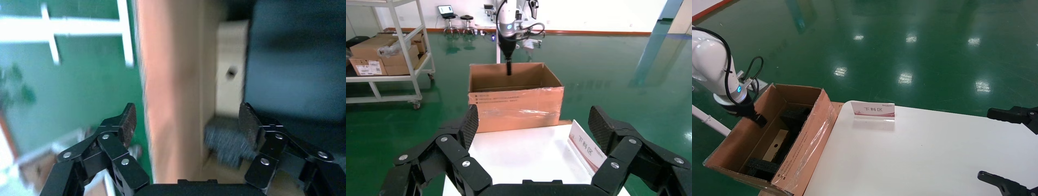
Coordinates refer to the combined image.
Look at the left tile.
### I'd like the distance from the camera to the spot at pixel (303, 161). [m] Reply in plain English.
The estimated depth of the spot at pixel (303, 161) from the camera is 0.097m.

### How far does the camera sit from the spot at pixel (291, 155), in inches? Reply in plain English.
The camera sees the spot at pixel (291, 155) at a depth of 4.0in.

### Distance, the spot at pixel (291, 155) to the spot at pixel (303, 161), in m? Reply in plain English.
Measured point to point, the spot at pixel (291, 155) and the spot at pixel (303, 161) are 0.006m apart.

